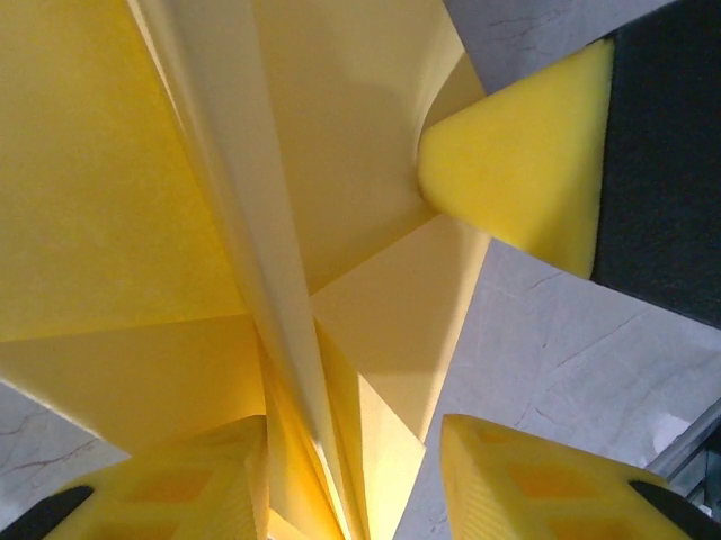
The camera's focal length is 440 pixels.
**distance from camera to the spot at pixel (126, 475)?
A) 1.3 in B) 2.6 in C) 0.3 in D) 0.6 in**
B

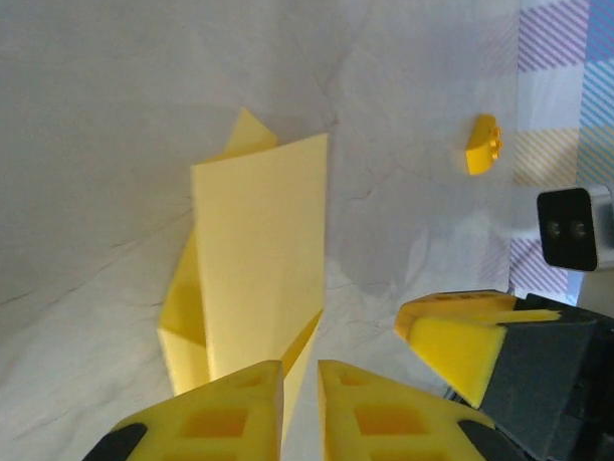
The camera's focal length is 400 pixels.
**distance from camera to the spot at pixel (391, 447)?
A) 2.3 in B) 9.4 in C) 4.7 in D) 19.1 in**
A

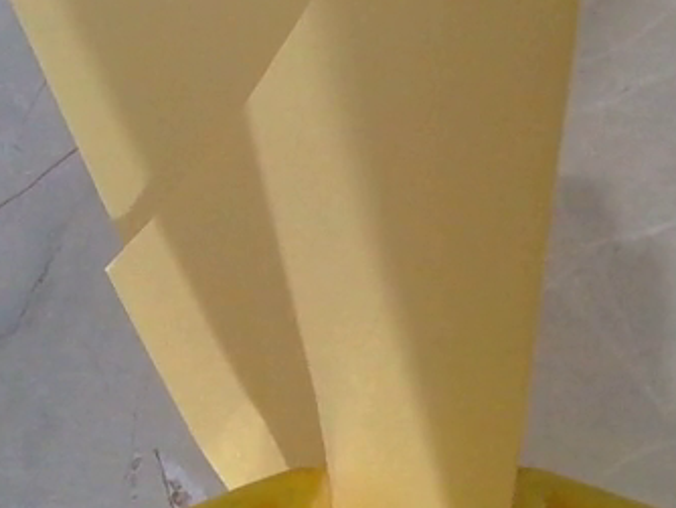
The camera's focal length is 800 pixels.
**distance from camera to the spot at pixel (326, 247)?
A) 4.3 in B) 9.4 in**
A

